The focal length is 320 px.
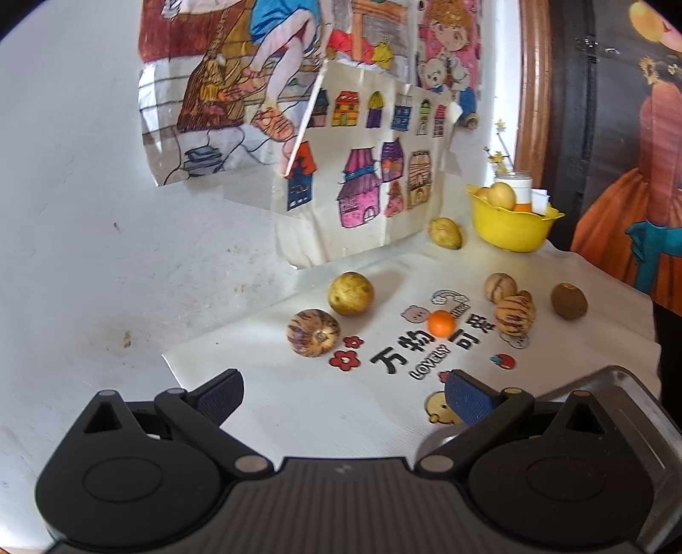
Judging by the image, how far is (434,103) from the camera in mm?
453

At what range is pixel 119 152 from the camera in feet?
0.673

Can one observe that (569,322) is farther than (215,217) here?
Yes

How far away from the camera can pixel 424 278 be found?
485 millimetres

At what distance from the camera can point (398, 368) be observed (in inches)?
12.48

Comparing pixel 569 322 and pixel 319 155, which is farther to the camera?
pixel 569 322

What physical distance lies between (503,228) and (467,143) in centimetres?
20.2

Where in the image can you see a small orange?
(441, 323)

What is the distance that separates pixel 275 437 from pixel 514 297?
313mm

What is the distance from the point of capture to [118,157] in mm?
208

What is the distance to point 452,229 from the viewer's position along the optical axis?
22.35 inches

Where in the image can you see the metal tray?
[631, 388]

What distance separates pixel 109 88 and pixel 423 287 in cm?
46.2

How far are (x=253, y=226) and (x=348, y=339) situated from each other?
167 millimetres

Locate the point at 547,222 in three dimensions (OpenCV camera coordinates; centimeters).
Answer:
(40.5, -14.7, 52.4)

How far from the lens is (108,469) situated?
0.046 metres

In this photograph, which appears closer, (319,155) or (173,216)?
(173,216)

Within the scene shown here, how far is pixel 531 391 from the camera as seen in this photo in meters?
0.283

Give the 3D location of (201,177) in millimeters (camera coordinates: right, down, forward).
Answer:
(-141, -117, 276)

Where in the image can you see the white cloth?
(597, 273)
